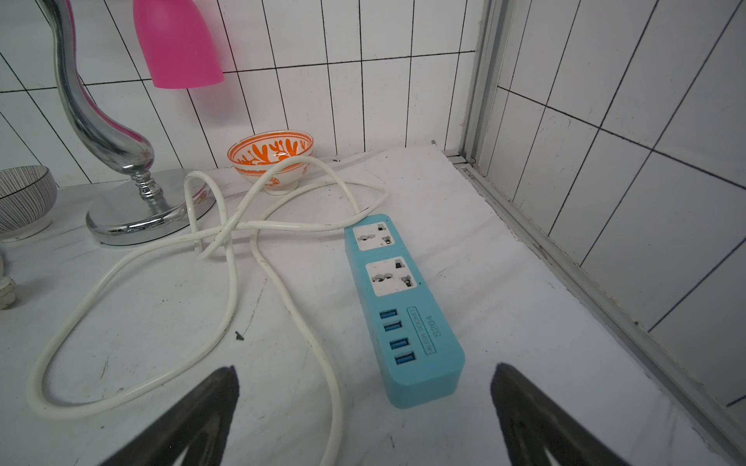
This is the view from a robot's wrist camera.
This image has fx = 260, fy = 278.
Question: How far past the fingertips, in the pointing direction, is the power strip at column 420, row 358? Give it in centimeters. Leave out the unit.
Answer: 4.9

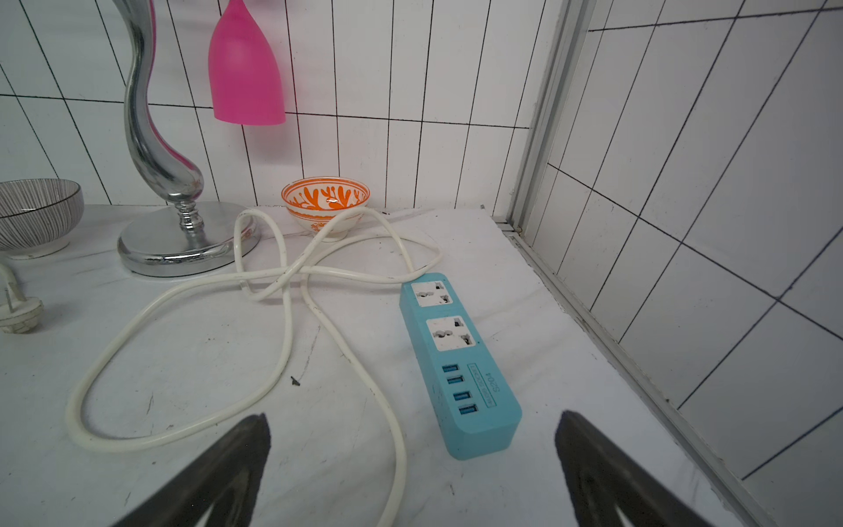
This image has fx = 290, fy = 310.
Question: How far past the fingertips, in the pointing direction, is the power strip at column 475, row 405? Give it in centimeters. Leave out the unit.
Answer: 7.5

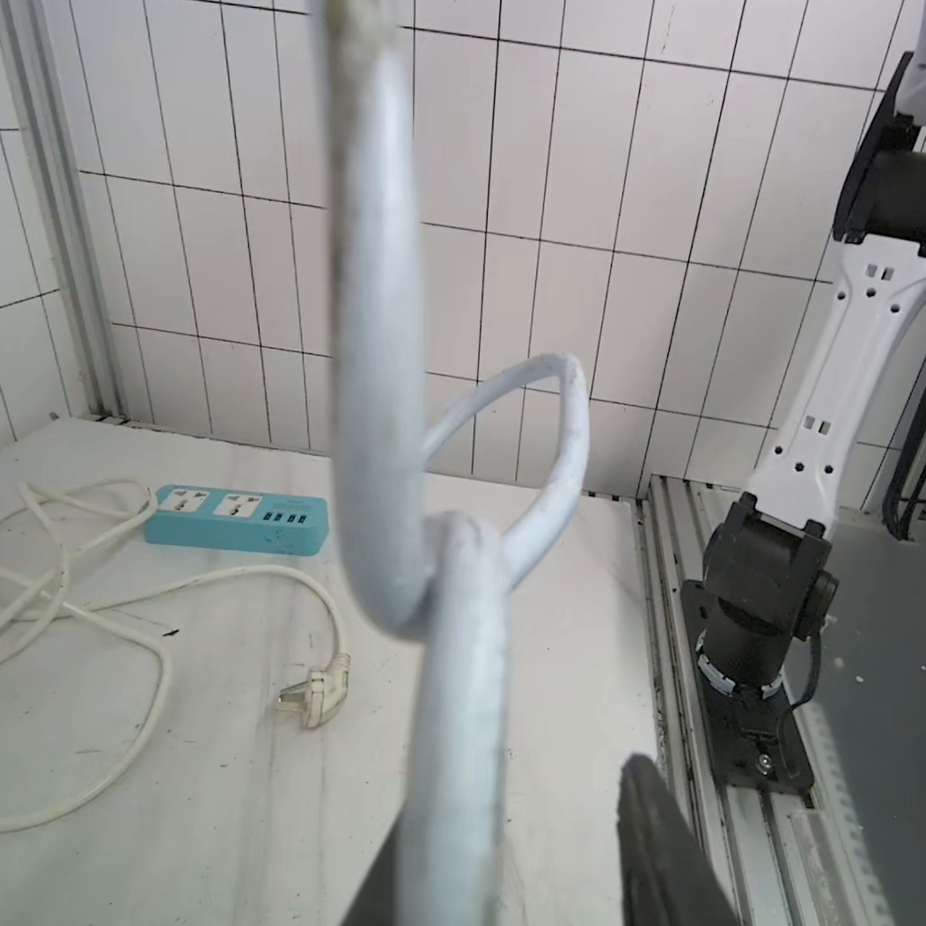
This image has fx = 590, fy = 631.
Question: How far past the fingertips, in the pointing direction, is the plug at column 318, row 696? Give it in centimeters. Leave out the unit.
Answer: 22.2

